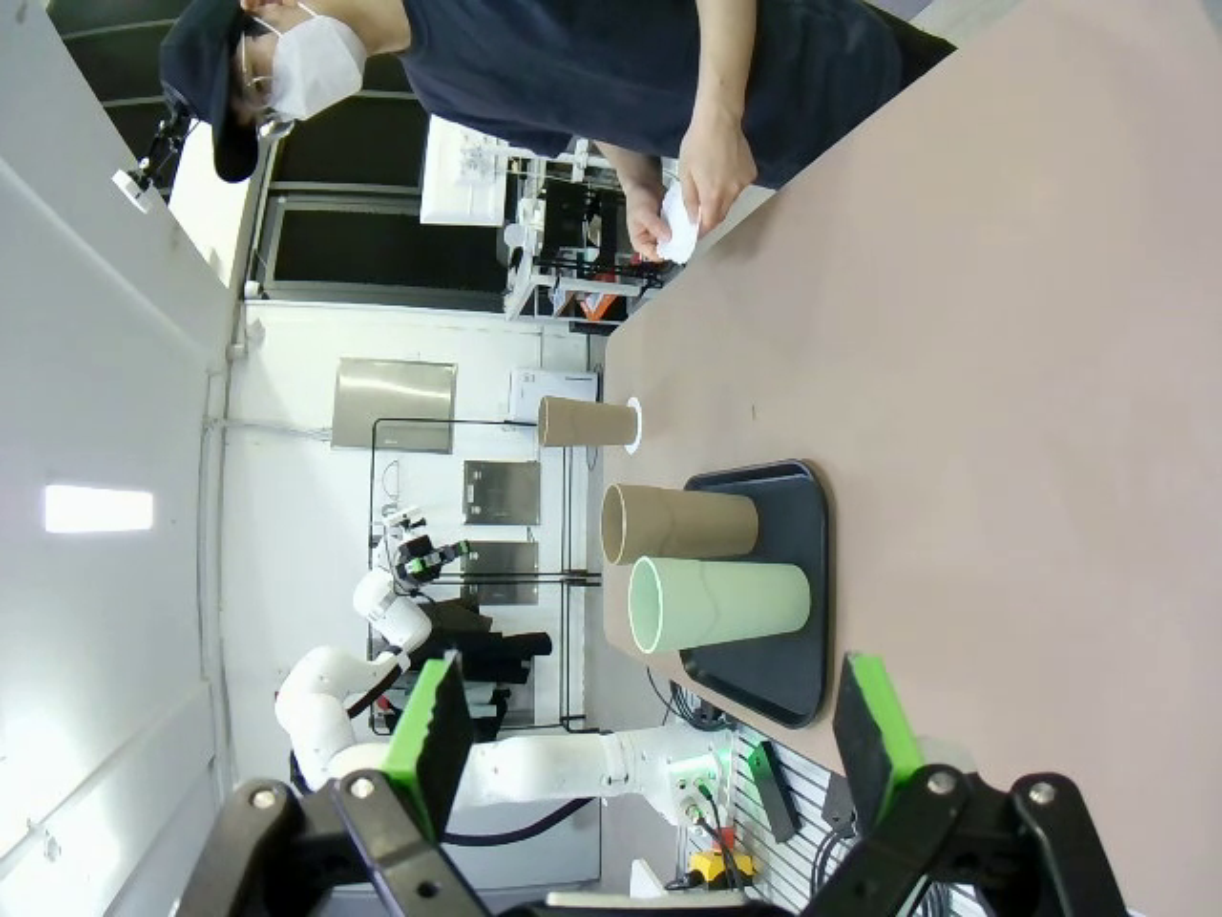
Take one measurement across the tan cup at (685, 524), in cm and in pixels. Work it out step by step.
True size ≈ 16.9 cm
Opposite edges: (602, 524), (757, 524)
Size in the image = 757 - 602 = 155 px
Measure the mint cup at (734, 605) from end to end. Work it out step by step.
True size ≈ 17.3 cm
Opposite edges: (629, 605), (808, 605)
Size in the image = 808 - 629 = 179 px
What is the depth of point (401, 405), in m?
4.451
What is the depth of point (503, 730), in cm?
444.4
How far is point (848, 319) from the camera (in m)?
0.586
